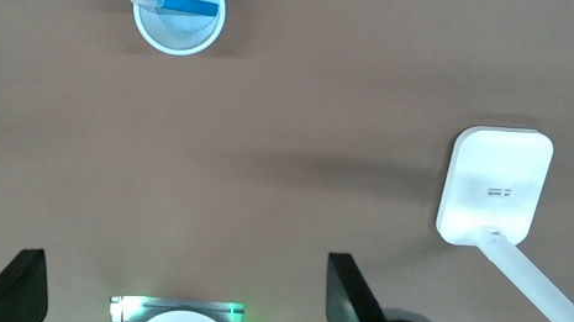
Operator: How far do the arm's fingertips sit from the blue marker at (183,4)?
Robot: About 14.8 in
